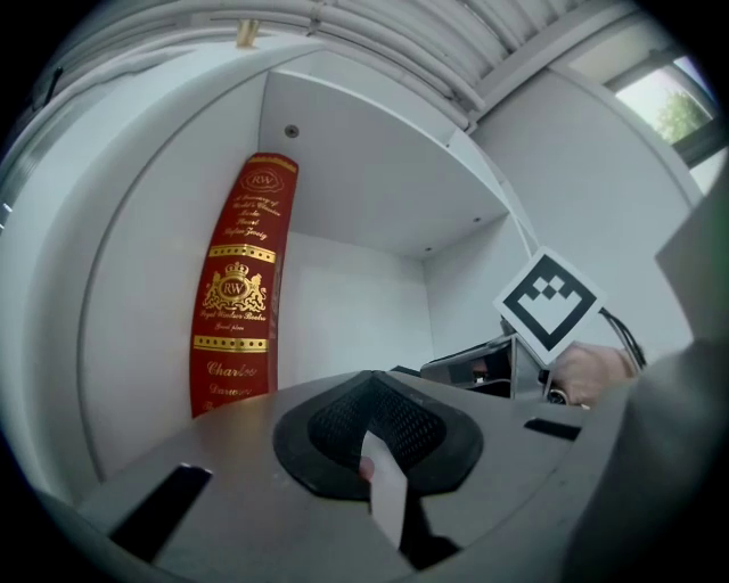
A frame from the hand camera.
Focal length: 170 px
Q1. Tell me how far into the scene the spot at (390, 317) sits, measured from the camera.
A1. about 348mm

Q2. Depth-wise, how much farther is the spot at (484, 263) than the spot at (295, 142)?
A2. about 149mm

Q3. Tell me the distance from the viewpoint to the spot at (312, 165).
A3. about 172mm

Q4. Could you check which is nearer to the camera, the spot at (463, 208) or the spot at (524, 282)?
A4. the spot at (524, 282)

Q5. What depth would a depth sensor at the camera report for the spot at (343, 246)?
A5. about 339mm

